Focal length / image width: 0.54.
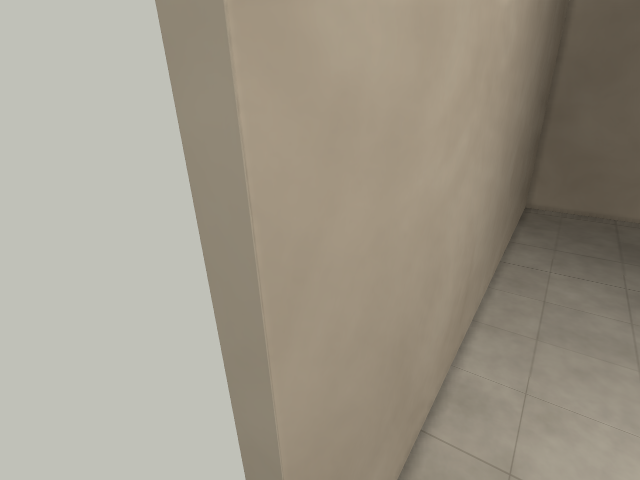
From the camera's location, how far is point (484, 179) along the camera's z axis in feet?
3.414

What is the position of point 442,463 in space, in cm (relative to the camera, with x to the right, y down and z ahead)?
(31.9, 58.2, 92.8)

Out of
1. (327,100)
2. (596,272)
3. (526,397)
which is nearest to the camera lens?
(327,100)

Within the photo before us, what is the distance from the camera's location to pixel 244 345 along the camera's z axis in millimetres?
341

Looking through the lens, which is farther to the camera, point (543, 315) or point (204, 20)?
point (543, 315)

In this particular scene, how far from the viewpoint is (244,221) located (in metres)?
0.276

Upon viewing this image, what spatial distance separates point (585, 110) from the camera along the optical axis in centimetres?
226.2

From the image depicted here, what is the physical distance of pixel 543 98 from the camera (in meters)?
2.075

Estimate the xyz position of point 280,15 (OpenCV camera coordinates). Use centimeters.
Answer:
(-2.8, -15.9, 25.2)

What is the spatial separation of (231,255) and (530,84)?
1.627 meters

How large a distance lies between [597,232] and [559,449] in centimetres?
176.5

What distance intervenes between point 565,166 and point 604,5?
92.8cm

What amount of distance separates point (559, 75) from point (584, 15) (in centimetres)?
32.6

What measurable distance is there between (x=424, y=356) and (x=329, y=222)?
62.9cm

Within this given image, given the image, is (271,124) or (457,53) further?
(457,53)

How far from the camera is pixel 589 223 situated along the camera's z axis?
2343 mm

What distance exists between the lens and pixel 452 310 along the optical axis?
1046 millimetres

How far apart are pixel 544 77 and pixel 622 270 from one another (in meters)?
1.064

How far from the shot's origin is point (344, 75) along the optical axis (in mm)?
333

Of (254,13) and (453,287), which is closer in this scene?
(254,13)

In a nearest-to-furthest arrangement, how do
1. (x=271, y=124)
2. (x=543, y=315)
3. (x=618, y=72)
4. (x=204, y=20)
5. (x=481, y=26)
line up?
(x=204, y=20) → (x=271, y=124) → (x=481, y=26) → (x=543, y=315) → (x=618, y=72)

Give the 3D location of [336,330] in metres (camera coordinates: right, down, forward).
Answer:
(0.020, 0.109, 0.431)

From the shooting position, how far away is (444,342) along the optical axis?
104.5 centimetres
